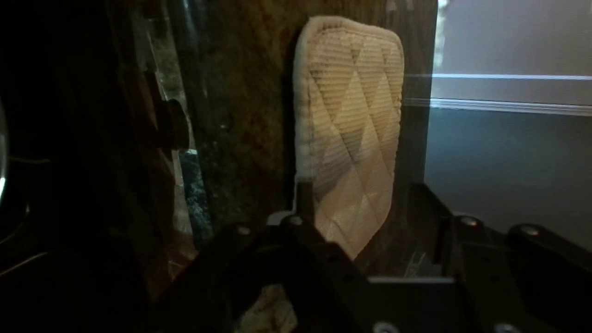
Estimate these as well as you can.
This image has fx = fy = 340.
the depth at the spot at x=508, y=309? Answer in centimetres. Number only.
=> 7.4
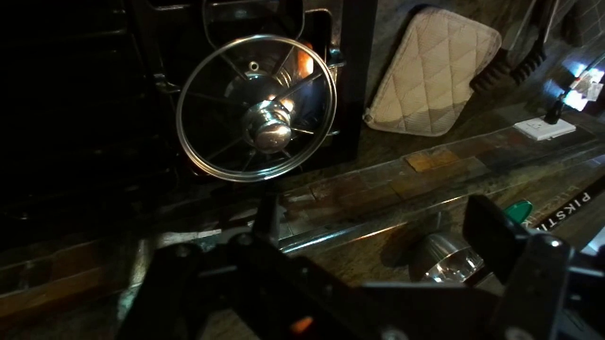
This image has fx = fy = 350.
the depth at the spot at x=175, y=235? Answer in centimetres. Number only.
=> 52.3
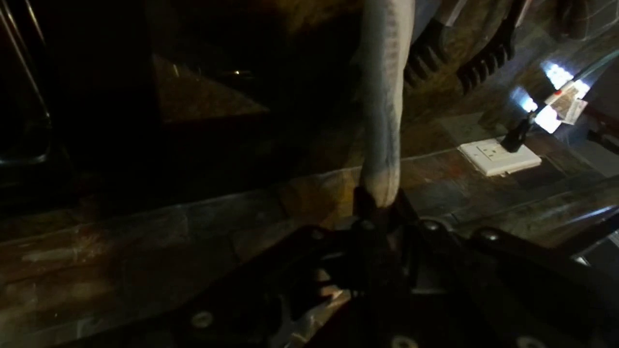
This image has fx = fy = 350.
the depth at the spot at x=172, y=219? Answer in centimetres. Number only.
=> 36.3
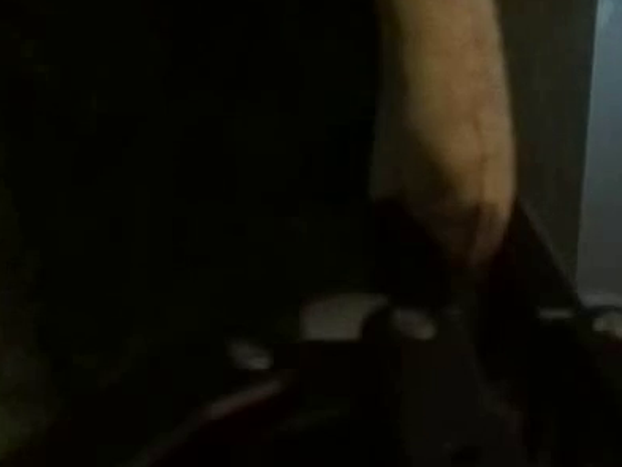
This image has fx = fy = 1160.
the depth at the spot at x=140, y=152? Answer in centimetres. Number only.
=> 19.8
